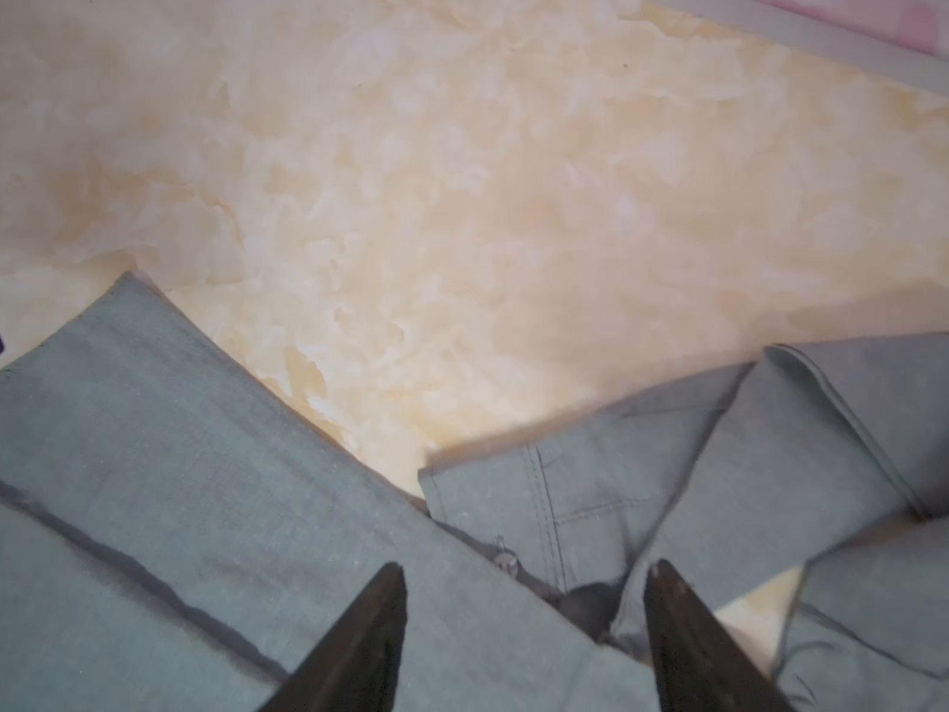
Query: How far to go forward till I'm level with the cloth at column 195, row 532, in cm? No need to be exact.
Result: ~7 centimetres.
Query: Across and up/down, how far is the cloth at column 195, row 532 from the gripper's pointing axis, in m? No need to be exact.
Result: 0.15 metres left and 0.06 metres down.
